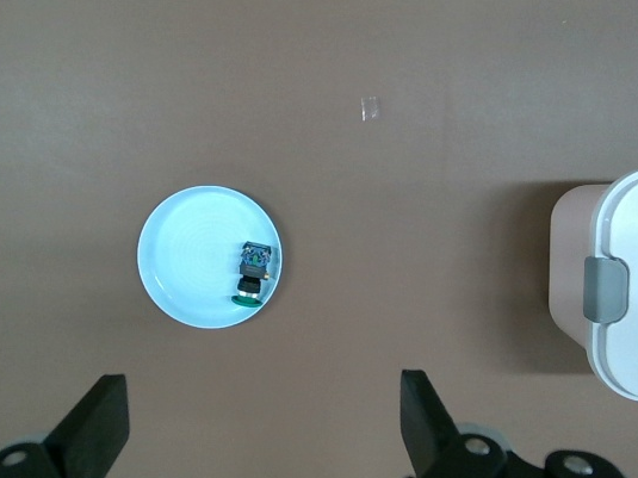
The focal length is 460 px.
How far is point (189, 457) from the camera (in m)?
0.62
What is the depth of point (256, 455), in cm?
62.1
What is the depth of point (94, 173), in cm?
59.4
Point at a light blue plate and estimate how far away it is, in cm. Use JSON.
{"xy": [194, 235], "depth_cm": 59.5}
